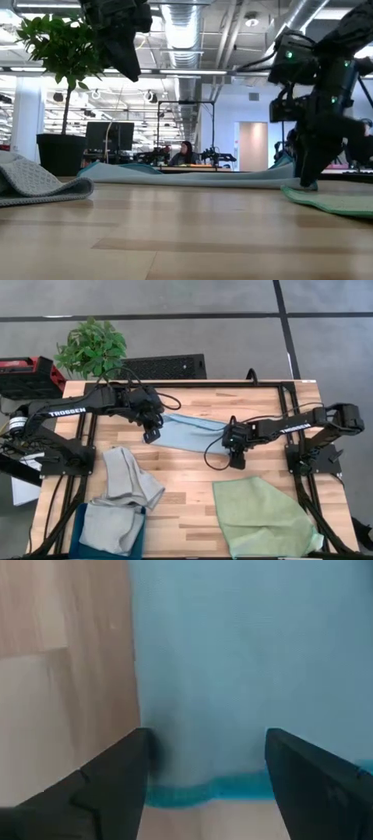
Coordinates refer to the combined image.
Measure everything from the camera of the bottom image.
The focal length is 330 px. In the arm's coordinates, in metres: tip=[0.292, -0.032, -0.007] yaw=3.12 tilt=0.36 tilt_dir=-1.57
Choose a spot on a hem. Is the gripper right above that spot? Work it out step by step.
Hem: at (204, 792)
Spot straight below the gripper: (205, 737)
Offset right in the image ≈ 0.000 m
Offset up in the image ≈ -0.020 m
Image right, in the arm's axes = (cos(yaw), sin(yaw)) = (cos(3.12), sin(3.12)) = (-1.000, 0.022)
Image up, in the arm's axes = (-sin(yaw), cos(yaw)) = (-0.022, -1.000)
Move = offset right × image right + offset up × image up = 0.000 × (-1.000, 0.022) + (-0.020) × (-0.022, -1.000) = (0.000, 0.020) m
New position = tip + move = (0.292, -0.032) + (0.000, 0.020) = (0.292, -0.012) m
Length of the move = √(0.000² + 0.020²) = 0.02000 m
Lined up (within 0.02 m)? 0.02000 ≥ 0.02, so no
